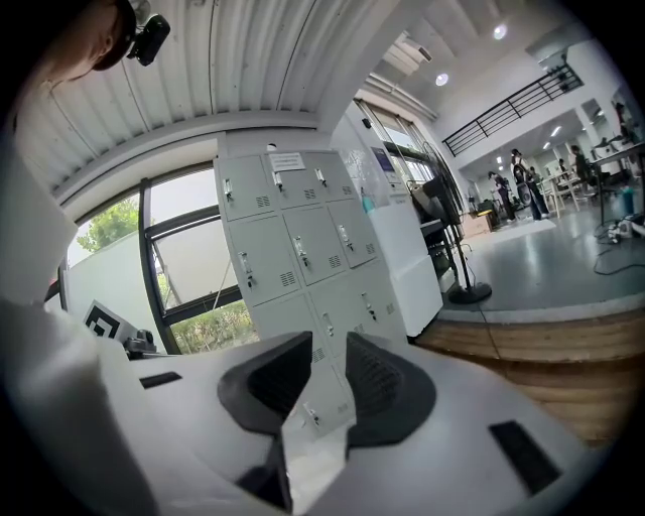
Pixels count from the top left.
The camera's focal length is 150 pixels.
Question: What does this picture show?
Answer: A wide-angle view from a gripper with two black fingers facing a grey metal cabinet by large windows, with a workspace and a few people in the background on the right.

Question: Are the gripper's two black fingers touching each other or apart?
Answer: Apart, with a gap between

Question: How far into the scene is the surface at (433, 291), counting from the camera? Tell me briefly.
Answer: Roughly 1.135 m.

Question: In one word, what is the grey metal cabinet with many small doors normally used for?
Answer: Storage

